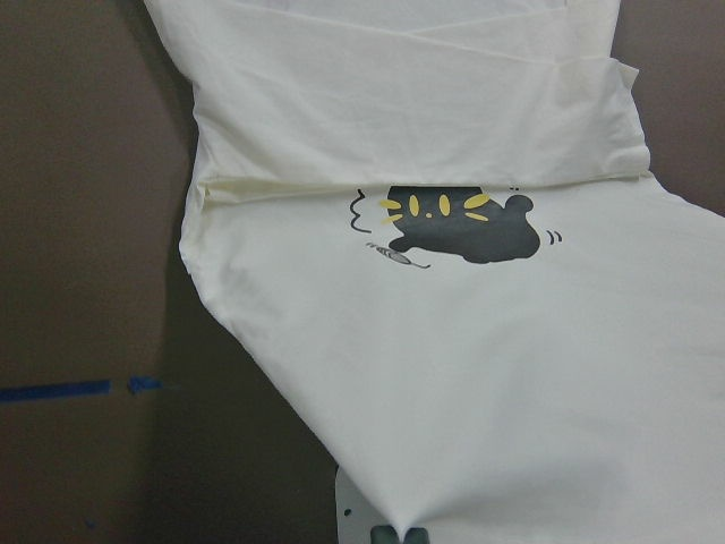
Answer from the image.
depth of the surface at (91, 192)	40 cm
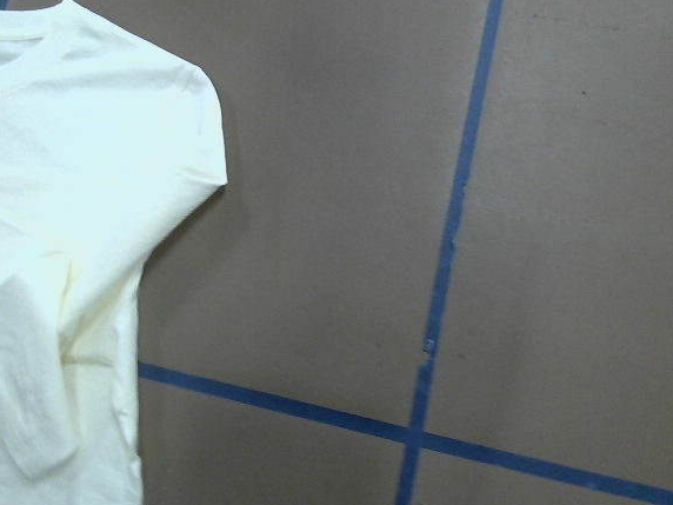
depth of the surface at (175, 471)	34 cm
